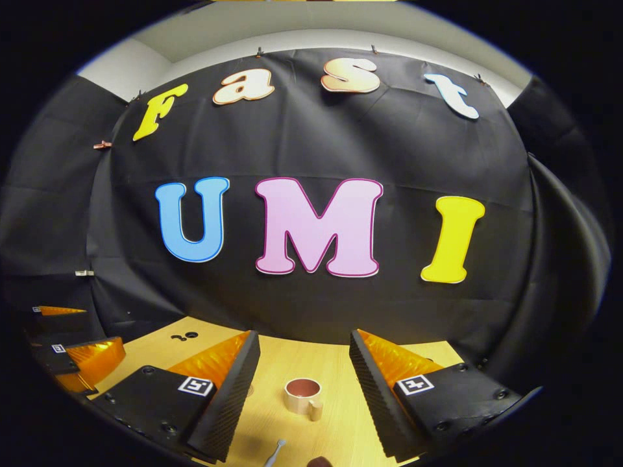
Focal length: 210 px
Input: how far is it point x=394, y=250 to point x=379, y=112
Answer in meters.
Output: 0.476
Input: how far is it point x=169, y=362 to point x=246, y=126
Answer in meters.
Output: 0.899
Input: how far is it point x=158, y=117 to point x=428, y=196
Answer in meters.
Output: 1.083
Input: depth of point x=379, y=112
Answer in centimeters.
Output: 51.1
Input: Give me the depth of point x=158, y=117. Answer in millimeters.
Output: 568
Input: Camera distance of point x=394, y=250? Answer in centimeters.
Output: 55.2
